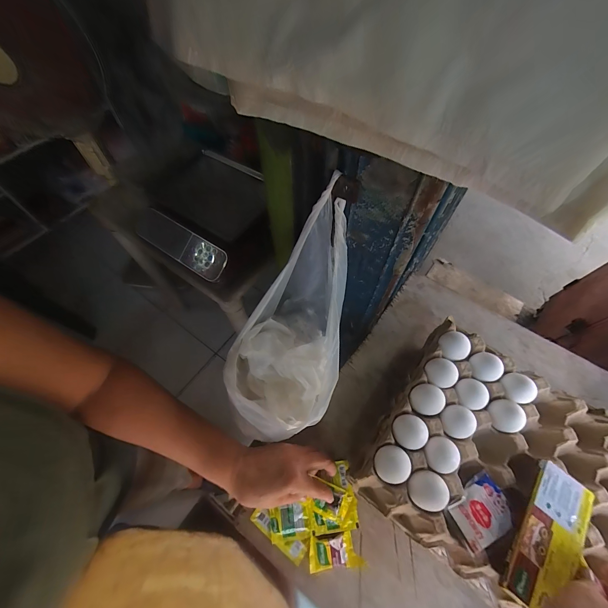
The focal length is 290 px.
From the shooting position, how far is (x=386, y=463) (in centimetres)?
36.1

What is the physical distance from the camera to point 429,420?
38.2cm

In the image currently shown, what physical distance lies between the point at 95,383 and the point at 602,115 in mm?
445

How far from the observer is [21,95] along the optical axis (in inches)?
31.31

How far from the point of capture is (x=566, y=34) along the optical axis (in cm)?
8.4

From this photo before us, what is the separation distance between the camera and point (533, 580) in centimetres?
29.7

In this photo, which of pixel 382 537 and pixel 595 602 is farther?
pixel 382 537

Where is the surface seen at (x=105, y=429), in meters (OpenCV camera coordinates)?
(-0.246, 0.155, 0.355)

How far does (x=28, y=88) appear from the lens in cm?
78.0

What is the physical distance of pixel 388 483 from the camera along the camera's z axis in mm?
356

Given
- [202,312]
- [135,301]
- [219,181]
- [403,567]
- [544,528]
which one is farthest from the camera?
[135,301]

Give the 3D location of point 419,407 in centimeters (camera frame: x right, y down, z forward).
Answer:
(16.0, 14.4, 39.8)

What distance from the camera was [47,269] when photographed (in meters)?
1.571

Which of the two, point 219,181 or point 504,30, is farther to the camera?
point 219,181

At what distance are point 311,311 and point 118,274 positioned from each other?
5.088 feet

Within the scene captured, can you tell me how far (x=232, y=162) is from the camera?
32.24 inches

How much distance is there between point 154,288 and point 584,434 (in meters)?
1.635

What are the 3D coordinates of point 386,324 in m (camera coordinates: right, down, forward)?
(0.166, 0.042, 0.577)

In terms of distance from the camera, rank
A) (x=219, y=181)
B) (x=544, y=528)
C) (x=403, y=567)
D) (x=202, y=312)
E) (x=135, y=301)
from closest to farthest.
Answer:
(x=544, y=528), (x=403, y=567), (x=219, y=181), (x=202, y=312), (x=135, y=301)

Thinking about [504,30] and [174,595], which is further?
[174,595]

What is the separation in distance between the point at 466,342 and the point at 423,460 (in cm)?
17.7

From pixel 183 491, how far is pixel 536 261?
2.120m

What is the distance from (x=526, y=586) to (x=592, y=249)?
7.879 ft
